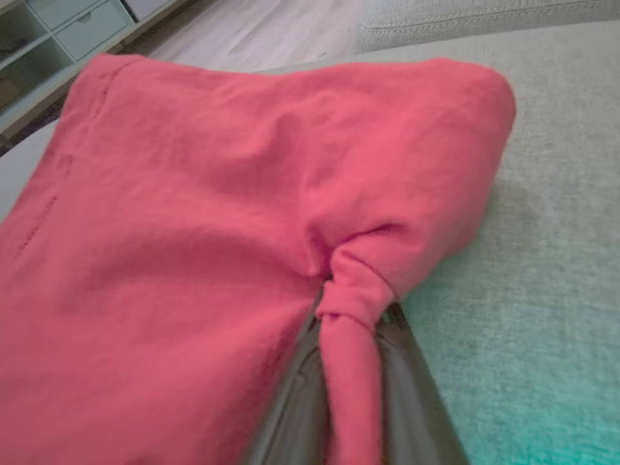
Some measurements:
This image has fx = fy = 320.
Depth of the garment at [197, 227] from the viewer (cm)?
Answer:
around 10.0 cm
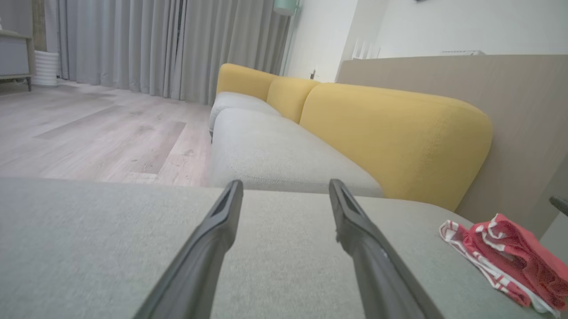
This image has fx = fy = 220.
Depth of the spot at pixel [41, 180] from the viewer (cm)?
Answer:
around 31.4 cm
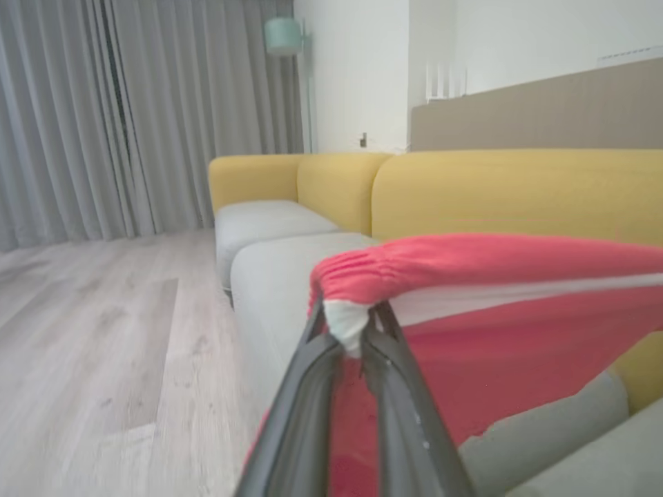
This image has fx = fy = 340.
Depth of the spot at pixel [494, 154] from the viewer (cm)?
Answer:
around 91.9 cm
